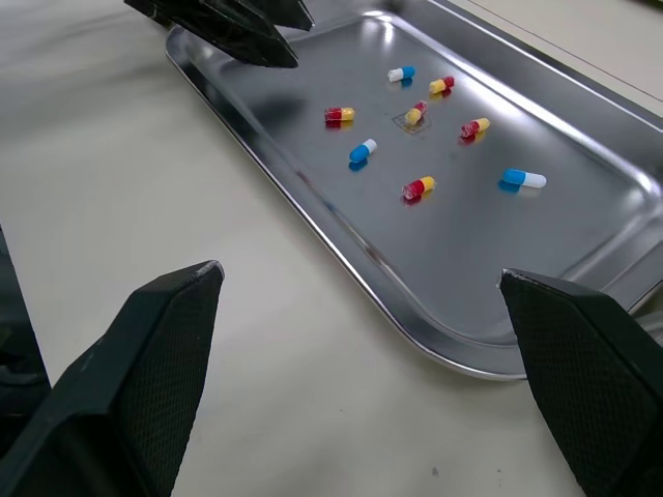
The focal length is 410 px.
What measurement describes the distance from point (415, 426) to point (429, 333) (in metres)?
0.035

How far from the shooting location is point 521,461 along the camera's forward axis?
14.3cm

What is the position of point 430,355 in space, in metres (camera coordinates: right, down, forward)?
(0.036, 0.039, 0.148)

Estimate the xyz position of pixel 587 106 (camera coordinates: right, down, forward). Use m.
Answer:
(0.162, -0.092, 0.250)

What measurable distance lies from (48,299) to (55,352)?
0.027 meters

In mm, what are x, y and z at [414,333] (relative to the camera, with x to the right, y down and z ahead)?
(31, 31, 150)

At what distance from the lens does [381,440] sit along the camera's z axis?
0.147 metres

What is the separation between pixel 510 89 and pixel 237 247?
8.80 inches

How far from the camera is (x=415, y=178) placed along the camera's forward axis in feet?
0.759

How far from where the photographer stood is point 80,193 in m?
0.212

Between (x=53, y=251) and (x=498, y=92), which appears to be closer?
(x=53, y=251)

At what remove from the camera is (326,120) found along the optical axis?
0.254 metres

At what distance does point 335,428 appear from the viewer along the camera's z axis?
149mm

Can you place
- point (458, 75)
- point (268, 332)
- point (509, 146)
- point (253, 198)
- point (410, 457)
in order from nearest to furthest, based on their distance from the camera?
1. point (410, 457)
2. point (268, 332)
3. point (253, 198)
4. point (509, 146)
5. point (458, 75)

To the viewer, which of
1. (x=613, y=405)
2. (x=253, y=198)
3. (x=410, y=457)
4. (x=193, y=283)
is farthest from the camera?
(x=253, y=198)

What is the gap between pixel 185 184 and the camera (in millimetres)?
218

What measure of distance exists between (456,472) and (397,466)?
21 millimetres

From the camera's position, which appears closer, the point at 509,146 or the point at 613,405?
the point at 613,405

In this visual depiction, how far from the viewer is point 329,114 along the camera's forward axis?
25.1 centimetres

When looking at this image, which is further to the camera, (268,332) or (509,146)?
(509,146)

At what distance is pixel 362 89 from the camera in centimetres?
28.3

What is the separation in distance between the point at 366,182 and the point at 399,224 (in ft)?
0.110
